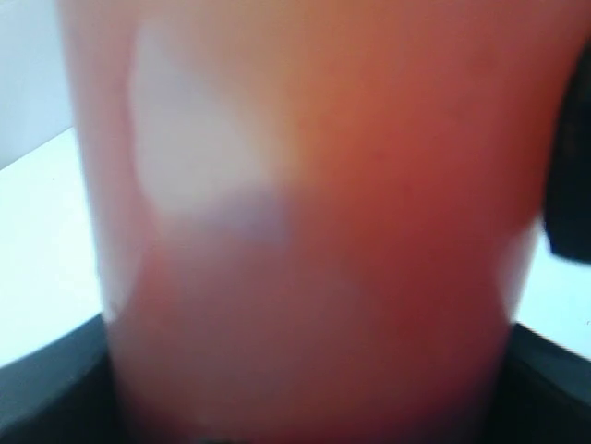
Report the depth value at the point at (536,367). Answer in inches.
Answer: 2.9 in
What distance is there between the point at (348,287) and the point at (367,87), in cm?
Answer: 2.7 cm
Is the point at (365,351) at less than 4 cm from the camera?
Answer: No
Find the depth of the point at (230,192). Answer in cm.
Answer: 5.8 cm
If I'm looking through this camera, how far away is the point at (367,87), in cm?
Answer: 5.3 cm
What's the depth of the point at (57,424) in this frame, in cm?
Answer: 6.6 cm
